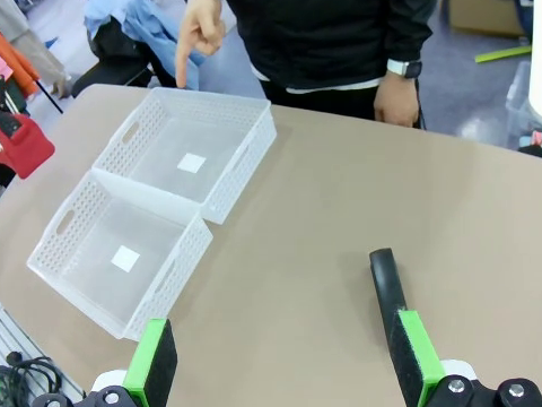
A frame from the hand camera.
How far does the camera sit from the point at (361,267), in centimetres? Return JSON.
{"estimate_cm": 52.3}
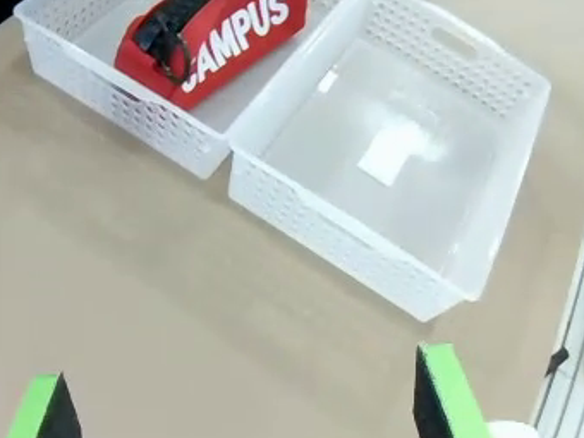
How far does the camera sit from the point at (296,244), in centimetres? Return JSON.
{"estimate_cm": 50.5}
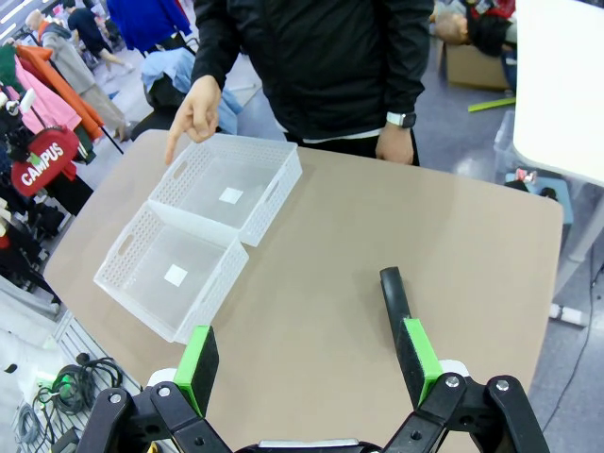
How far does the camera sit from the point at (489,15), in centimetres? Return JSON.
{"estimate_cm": 151.6}
